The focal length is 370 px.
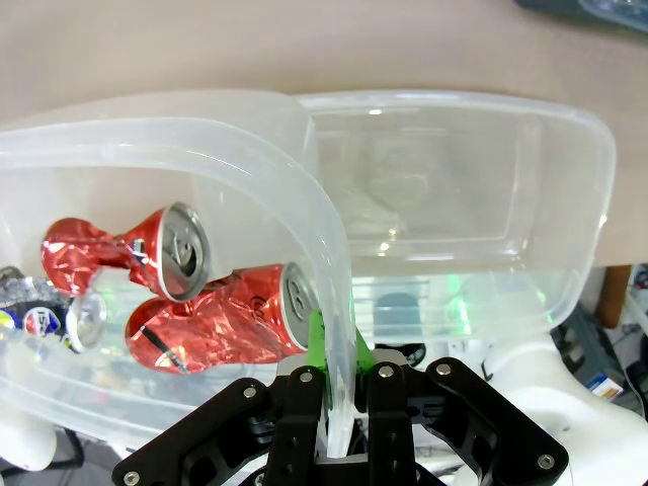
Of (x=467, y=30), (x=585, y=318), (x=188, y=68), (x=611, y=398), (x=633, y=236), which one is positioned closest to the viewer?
(x=467, y=30)

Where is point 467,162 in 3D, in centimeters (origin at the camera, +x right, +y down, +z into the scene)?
(13.7, -8.5, 32.8)

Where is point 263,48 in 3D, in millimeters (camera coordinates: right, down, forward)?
(-54, -180, 290)

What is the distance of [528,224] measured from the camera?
355 mm

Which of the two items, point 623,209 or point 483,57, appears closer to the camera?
point 483,57

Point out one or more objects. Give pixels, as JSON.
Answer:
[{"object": "silver can", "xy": [83, 318]}, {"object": "red cans", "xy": [213, 329]}]

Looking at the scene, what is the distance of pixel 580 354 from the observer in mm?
1302

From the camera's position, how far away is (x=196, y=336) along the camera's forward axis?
189 millimetres

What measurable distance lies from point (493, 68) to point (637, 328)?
2.127m

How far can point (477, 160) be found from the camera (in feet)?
1.070

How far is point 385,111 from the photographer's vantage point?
31.3 centimetres

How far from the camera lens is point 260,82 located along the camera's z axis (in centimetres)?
30.7

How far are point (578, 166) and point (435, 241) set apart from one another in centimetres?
17.6

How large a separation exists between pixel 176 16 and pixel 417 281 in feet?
1.221

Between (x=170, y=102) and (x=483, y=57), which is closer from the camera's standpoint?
(x=483, y=57)

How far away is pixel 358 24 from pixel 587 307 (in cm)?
177.5

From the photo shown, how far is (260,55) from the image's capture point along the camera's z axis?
29.4cm

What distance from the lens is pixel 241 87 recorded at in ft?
1.016
